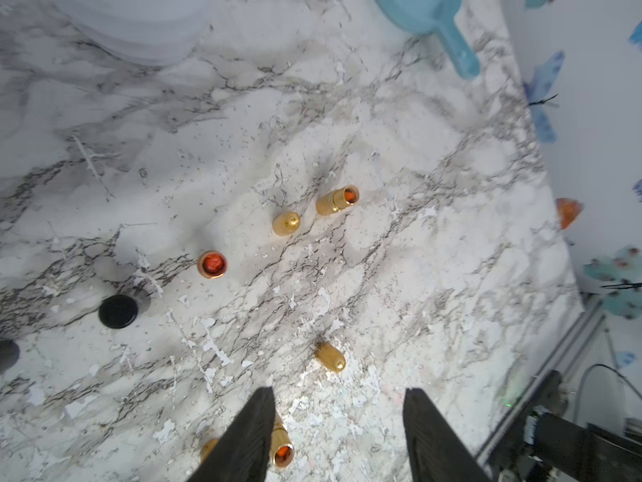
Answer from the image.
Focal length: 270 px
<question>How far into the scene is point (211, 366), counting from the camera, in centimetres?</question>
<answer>23.1 cm</answer>
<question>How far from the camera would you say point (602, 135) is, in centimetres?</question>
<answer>42.8 cm</answer>
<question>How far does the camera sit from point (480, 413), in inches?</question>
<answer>14.2 in</answer>
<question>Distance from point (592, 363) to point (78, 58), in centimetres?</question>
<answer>83.4 cm</answer>
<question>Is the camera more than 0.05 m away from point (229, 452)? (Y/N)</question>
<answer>Y</answer>
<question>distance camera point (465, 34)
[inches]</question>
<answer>15.2 in</answer>
